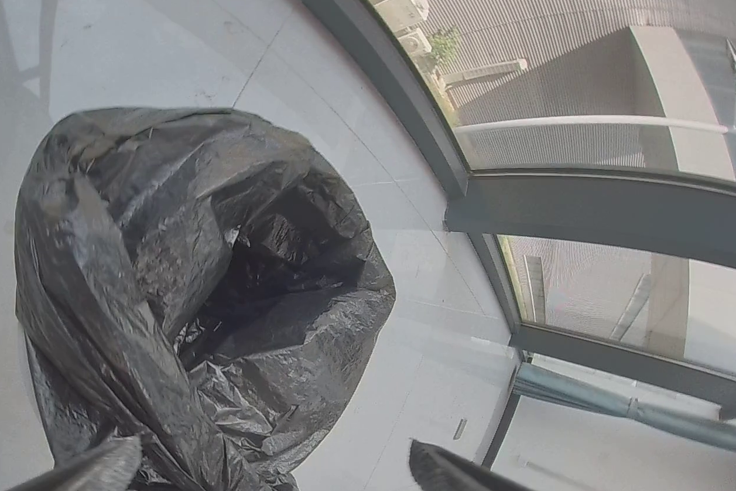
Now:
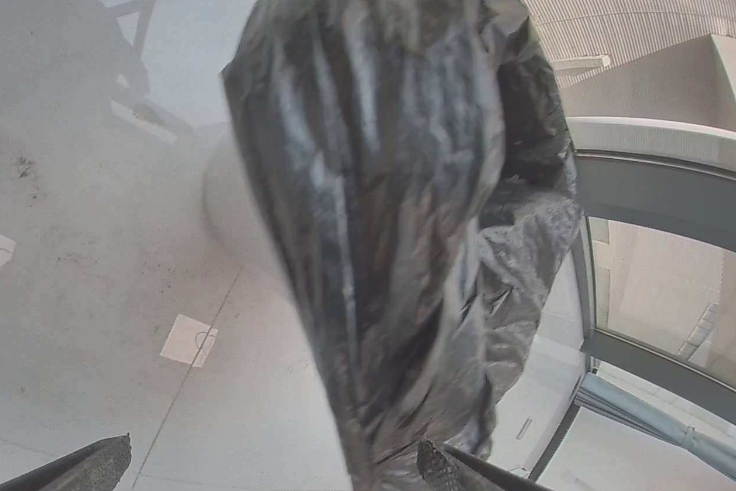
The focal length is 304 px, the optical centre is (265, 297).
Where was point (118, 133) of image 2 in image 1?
out of view
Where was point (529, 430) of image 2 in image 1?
[467, 428]
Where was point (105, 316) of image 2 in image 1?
[9, 403]
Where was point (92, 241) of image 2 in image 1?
out of view
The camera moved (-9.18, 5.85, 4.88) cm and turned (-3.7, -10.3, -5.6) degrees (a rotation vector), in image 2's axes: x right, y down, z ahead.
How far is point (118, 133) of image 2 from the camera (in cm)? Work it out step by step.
Match in image 1: out of view, so can't triangulate
Depth by eye ~ 24.3 cm
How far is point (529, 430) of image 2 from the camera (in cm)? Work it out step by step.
Match in image 1: (467, 428)
Lens distortion: too large to triangulate
Depth by eye ~ 119.7 cm
